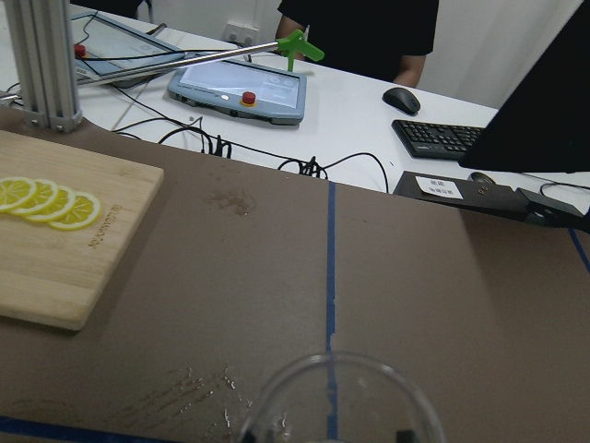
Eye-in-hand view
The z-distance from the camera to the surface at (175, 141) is 32 inches.
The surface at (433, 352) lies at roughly 18 inches from the camera.
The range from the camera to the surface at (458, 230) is 25 inches.
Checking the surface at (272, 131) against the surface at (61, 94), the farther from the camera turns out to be the surface at (272, 131).
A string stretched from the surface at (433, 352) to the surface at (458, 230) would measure 9 inches.
